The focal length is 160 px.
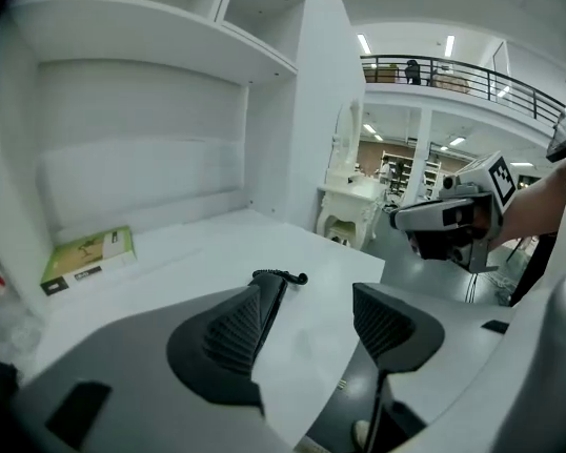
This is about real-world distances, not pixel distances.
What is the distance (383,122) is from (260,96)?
4.931 meters

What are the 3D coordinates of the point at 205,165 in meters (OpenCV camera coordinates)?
(-0.277, -0.208, 0.516)

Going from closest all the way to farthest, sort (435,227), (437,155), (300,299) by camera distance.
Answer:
1. (435,227)
2. (300,299)
3. (437,155)

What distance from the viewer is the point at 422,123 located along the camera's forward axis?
223.9 centimetres

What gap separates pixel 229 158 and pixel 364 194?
0.944 meters

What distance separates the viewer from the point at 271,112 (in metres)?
0.463

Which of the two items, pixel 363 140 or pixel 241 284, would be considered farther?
pixel 363 140

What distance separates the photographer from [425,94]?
6.209ft

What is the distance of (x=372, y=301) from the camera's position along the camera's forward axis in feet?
0.226

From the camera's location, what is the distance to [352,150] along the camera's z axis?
168.2 cm

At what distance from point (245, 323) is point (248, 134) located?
2.122 ft

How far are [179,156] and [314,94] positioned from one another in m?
0.860

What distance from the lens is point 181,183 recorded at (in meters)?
0.474

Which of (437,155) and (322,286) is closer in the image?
(322,286)

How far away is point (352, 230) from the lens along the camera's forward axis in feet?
4.083

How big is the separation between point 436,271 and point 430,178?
3.500 m

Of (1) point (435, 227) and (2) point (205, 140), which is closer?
(1) point (435, 227)

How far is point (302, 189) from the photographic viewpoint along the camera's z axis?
1.047 meters

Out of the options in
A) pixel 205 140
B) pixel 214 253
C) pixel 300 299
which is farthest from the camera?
pixel 205 140

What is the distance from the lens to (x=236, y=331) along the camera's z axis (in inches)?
2.73

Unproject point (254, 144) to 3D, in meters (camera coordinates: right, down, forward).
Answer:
(-0.117, -0.311, 0.561)

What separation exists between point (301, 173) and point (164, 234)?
31.70 inches

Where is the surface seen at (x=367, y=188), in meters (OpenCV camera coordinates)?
(0.764, -0.338, 1.282)
